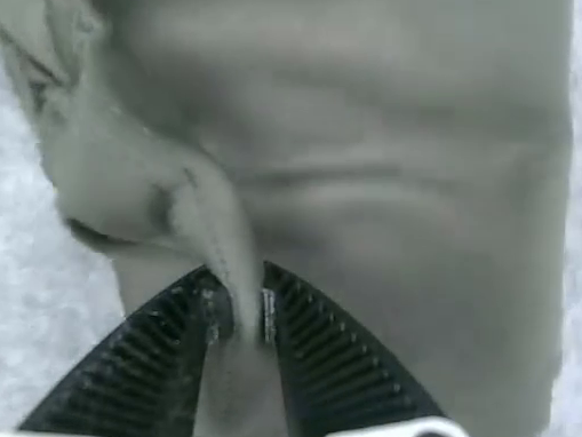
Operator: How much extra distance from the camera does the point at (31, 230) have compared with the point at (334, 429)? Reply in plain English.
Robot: With the point at (334, 429) set to zero depth, the point at (31, 230) sits at 6.8 centimetres.
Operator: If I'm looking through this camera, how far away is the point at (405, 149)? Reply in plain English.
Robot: From the lens, the point at (405, 149) is about 14.3 centimetres away.
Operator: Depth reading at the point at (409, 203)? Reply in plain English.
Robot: The z-distance from the camera to the point at (409, 203) is 14.8 centimetres.
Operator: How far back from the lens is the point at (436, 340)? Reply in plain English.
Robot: The range from the camera to the point at (436, 340) is 16.3 centimetres.
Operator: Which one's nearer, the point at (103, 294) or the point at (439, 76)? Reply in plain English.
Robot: Between the point at (439, 76) and the point at (103, 294), the nearer to the camera turns out to be the point at (439, 76).
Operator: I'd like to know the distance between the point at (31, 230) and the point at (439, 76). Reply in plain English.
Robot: The estimated distance from the point at (439, 76) to the point at (31, 230) is 12.4 centimetres.
